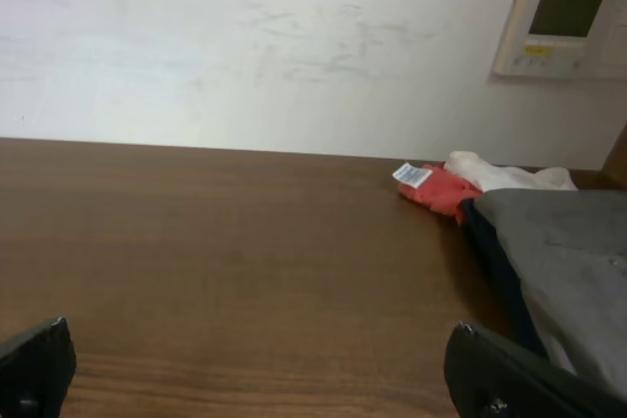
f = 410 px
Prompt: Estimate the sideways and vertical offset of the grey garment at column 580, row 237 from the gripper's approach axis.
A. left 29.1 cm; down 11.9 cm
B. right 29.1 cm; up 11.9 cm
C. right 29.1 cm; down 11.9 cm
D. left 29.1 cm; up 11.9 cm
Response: C. right 29.1 cm; down 11.9 cm

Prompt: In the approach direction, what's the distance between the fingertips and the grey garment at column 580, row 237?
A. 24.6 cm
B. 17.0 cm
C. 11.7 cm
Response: A. 24.6 cm

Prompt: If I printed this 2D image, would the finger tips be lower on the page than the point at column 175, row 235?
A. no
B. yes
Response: B. yes

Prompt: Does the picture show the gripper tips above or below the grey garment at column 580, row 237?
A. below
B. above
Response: A. below

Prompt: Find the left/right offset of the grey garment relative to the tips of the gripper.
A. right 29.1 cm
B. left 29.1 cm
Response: A. right 29.1 cm

